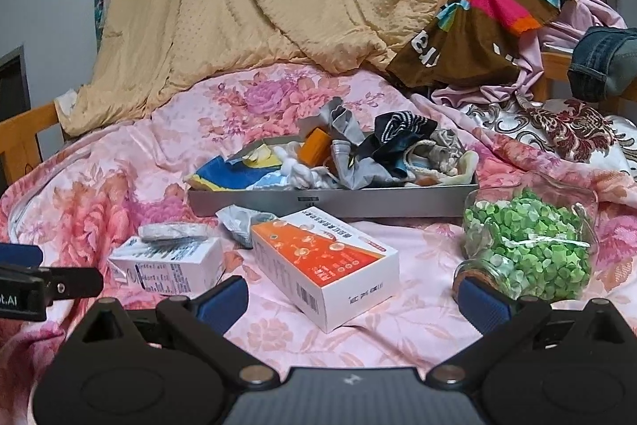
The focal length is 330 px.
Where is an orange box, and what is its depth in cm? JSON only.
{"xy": [335, 272], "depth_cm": 23.3}
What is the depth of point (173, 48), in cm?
75.8
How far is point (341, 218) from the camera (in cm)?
36.5
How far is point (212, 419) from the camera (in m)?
0.04
